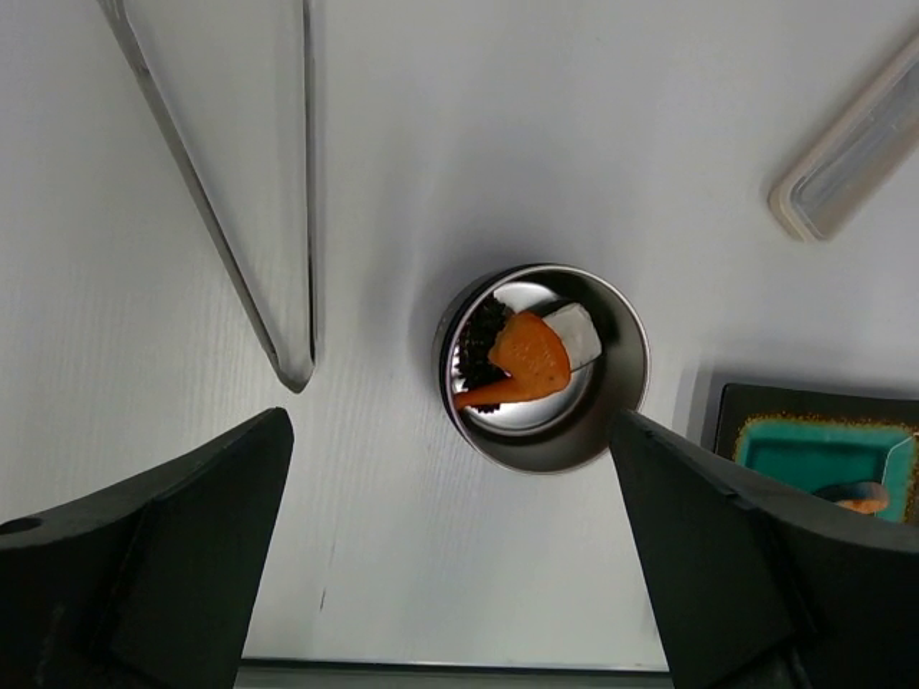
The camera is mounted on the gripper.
Prompt: Is the gripper going to be short of the white square even after moving 22 centimetres in the direction it points? Write 1 for yes and 0 for no.
Response: 0

Prompt: Left or right: which way must the jaws travel to line up with the orange chunk?
Response: right

Prompt: Would a 9 centimetres advance of the TCP along its approach vector fall short of the orange chunk? Write 1 for yes and 0 for no.
Response: 1

Prompt: What side-to-side motion aligns the claw with the white square in cm? Number only. Use signs: + is right.
Response: +7.3

